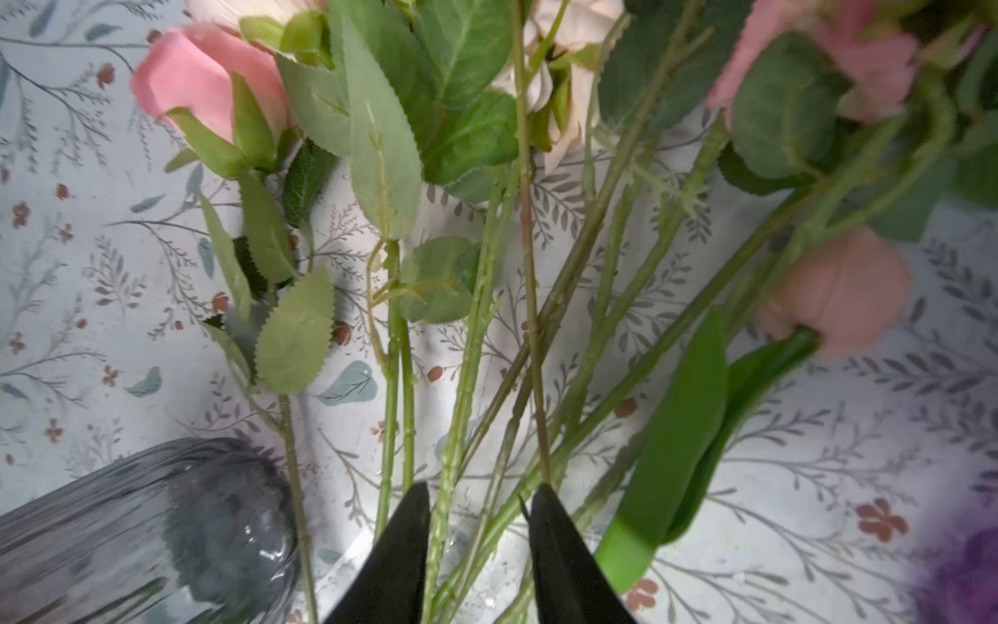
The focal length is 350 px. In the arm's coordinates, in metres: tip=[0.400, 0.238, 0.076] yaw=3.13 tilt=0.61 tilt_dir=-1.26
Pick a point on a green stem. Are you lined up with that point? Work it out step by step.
Green stem: pixel (396, 323)
Spot straight below the gripper: (506, 443)
Gap right in the picture ≈ -0.044 m
Gap up in the picture ≈ 0.048 m
Picture right, in the arm's axes = (cos(yaw), sin(yaw)) = (cos(3.13), sin(3.13)) = (-1.000, 0.012)
Picture up, in the arm's axes = (-sin(yaw), cos(yaw)) = (-0.012, -1.000)
Move = gap right × picture right + gap up × picture up = -0.044 × (-1.000, 0.012) + 0.048 × (-0.012, -1.000) = (0.043, -0.049) m
New position = tip + move = (0.400, 0.238) + (0.043, -0.049) = (0.443, 0.189) m
Length of the move = √(0.043² + (-0.049)²) = 0.065 m
Lined up (within 0.02 m)? 0.065 ≥ 0.02, so no
